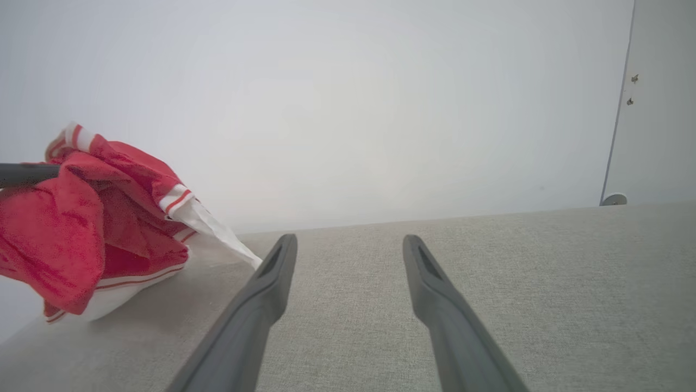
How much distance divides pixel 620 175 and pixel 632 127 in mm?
86

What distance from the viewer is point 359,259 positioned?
1.096ft

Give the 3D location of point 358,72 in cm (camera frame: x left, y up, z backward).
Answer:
(-2.4, 21.8, -47.8)

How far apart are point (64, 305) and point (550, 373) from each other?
1.129 feet

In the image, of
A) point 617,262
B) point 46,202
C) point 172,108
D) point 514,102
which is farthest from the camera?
point 172,108

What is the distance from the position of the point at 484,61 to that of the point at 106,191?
0.524 metres

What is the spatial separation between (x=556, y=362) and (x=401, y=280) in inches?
5.46

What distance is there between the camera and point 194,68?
536mm

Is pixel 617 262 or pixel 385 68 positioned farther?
pixel 385 68

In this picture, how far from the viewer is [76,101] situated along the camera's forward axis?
2.061 feet

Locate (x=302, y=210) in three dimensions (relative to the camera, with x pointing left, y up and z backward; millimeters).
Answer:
(100, -37, -632)

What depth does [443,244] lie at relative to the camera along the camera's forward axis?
0.325 metres

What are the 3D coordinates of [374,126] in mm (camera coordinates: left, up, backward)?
(-56, 131, -514)

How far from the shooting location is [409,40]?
439 millimetres

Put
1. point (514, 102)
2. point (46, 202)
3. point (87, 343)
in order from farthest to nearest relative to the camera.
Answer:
point (514, 102) > point (87, 343) > point (46, 202)

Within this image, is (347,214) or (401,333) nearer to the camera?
(401,333)

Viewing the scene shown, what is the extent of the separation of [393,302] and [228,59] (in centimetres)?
52.3

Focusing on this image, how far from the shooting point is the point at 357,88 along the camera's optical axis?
490 mm

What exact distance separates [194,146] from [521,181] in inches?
27.29

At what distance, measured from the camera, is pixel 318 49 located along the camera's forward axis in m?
0.474

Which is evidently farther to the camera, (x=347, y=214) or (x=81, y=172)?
(x=347, y=214)

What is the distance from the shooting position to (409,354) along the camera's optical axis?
0.210 m

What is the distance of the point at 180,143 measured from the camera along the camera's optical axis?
0.625 metres
